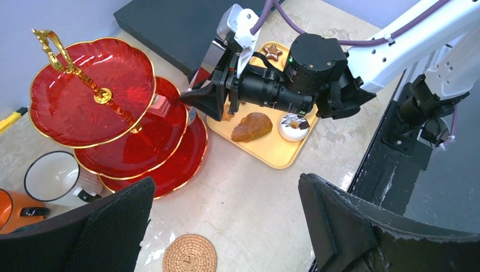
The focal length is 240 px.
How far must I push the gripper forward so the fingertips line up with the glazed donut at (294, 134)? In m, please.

The glazed donut at (294, 134) is 0.284 metres ahead.

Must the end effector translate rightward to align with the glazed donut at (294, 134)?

Yes

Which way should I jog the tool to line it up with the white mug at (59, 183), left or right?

It's left for the white mug at (59, 183).

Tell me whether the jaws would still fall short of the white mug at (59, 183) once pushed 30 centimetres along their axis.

No

